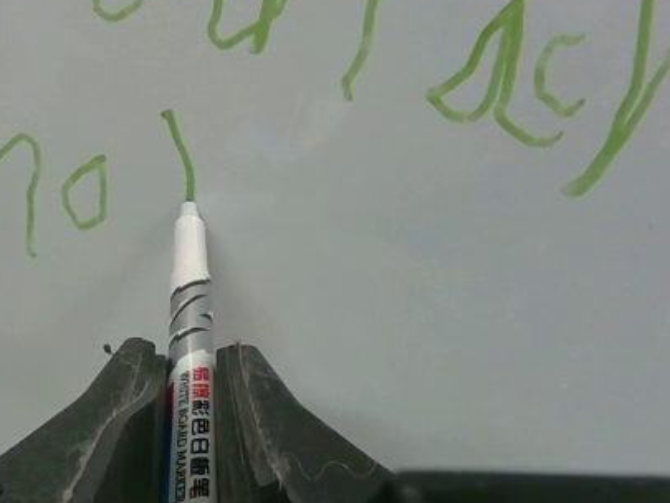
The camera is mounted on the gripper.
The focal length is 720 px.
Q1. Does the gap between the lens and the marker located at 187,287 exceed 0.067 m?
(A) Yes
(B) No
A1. A

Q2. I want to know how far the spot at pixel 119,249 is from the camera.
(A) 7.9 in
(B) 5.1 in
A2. A

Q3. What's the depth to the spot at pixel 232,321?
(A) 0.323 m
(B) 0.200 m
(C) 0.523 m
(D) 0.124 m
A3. B

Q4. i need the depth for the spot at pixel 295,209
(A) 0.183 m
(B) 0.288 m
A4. A

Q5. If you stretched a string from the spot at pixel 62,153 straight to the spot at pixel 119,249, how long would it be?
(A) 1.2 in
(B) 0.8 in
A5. A

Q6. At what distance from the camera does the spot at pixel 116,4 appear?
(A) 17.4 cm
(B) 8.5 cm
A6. A

